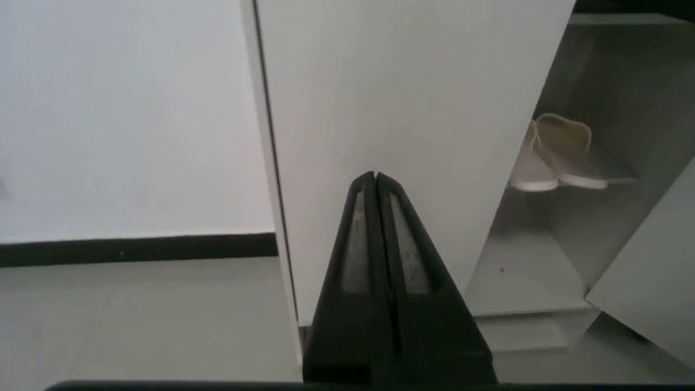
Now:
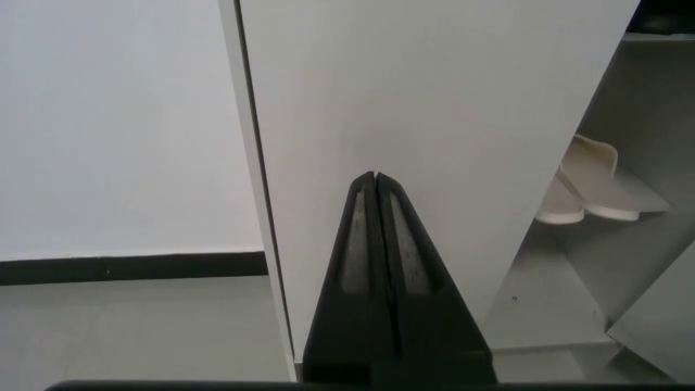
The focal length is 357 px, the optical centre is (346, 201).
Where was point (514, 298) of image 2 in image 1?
[501, 269]
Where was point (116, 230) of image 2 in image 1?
[130, 213]
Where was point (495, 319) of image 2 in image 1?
[483, 288]
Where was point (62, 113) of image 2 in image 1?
[82, 100]
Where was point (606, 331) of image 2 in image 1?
[585, 297]
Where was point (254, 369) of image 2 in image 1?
[261, 339]
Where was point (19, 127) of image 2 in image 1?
[42, 114]
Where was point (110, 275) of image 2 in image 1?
[123, 256]
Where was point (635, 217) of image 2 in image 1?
[604, 186]
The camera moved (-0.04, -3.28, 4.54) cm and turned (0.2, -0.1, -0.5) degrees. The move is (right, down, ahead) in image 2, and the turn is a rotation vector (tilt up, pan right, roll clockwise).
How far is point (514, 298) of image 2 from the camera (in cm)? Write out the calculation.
Same point in image 1: (501, 269)
Lens distortion: small
Corrected for the turn = (501, 269) rotated by (-0.2, 0.1, 0.5) degrees = (501, 272)
Shift in y = 272 − 298 = -26 px
Pixels from centre = 272 − 201 = 71 px
Depth = (focal length × move down − pixels from centre × move ahead) / shift = (357 × (-3.28) − 71 × 4.54) / (-26) = (-1170.96 − 322.34) / (-26) = -1493.3 / (-26) = 57.4 cm
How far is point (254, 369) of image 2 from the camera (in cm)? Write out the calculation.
Same point in image 1: (261, 339)
Lens distortion: small
Corrected for the turn = (261, 339) rotated by (-0.2, 0.1, 0.5) degrees = (260, 340)
Shift in y = 340 − 369 = -29 px
Pixels from centre = 340 − 201 = 139 px
Depth = (focal length × move down − pixels from centre × move ahead) / shift = (357 × (-3.28) − 139 × 4.54) / (-29) = (-1170.96 − 631.06) / (-29) = -1802.02 / (-29) = 62.1 cm
